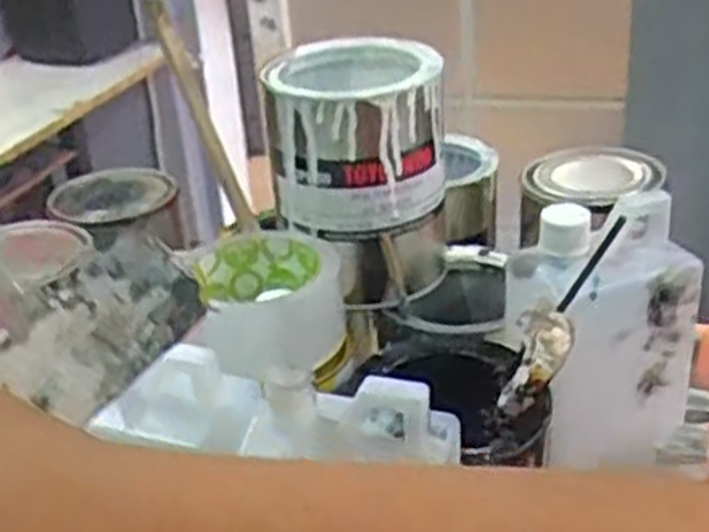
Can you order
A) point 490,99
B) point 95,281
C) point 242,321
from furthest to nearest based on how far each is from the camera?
point 490,99, point 242,321, point 95,281

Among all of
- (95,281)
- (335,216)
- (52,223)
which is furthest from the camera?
(52,223)

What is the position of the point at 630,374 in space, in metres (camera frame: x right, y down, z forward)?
(0.157, 0.062, 0.565)

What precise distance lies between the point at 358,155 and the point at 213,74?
5.258 feet

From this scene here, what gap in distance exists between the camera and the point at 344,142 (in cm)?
55.9

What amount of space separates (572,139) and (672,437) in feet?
6.15

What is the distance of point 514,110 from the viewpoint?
220.0 centimetres

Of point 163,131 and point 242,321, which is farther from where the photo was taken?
point 163,131

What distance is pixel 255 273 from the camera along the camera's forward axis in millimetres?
604

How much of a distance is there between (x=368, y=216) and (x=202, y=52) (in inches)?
62.73

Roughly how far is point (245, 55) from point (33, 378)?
6.522ft

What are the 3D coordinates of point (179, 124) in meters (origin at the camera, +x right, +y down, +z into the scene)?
(-0.376, -0.303, 2.139)

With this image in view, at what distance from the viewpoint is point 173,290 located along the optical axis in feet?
1.12

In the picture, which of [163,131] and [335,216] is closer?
[335,216]

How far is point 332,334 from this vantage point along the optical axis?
57.9cm

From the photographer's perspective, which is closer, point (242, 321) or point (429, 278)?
point (242, 321)

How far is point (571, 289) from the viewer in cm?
52.4

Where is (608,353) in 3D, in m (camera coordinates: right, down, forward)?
(0.141, 0.049, 0.553)

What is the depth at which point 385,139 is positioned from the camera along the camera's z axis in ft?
1.82

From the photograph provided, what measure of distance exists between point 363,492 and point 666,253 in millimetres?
362

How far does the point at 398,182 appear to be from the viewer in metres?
0.57

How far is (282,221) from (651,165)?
1.028 ft

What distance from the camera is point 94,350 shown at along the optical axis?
1.005 feet
